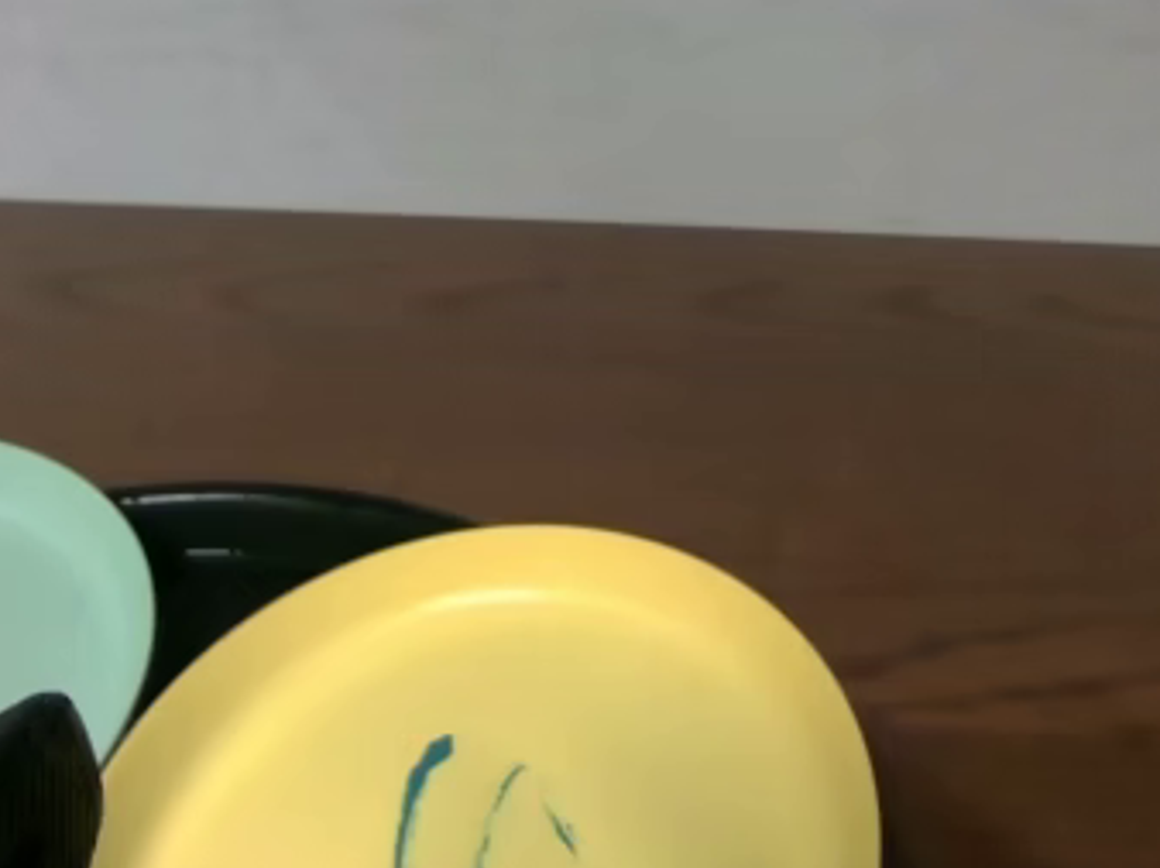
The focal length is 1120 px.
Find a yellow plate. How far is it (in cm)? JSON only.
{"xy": [502, 773], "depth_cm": 27.7}
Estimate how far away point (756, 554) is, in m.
0.381
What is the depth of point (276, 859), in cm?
26.0
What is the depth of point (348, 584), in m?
0.316
